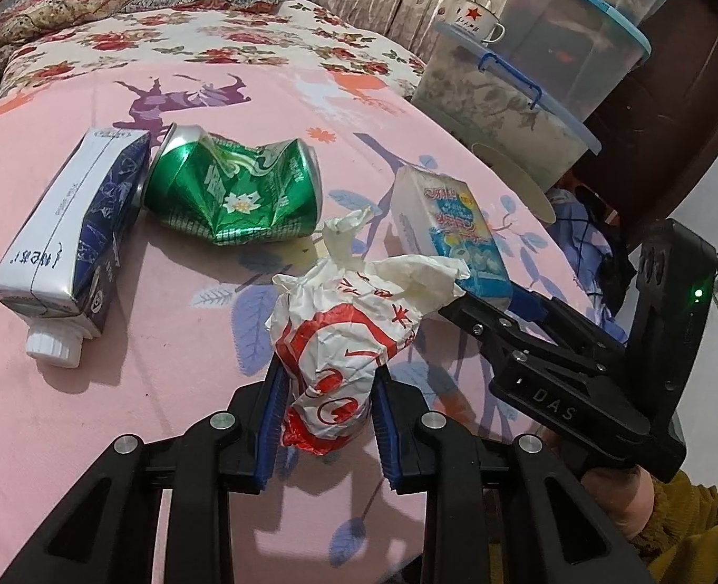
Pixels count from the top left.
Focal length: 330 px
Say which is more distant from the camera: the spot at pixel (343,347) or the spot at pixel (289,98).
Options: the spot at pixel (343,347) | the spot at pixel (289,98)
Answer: the spot at pixel (289,98)
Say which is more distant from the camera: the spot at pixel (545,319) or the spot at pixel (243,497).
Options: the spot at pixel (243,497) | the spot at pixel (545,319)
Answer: the spot at pixel (545,319)
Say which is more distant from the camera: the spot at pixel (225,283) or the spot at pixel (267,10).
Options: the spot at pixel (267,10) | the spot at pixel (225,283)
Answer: the spot at pixel (267,10)
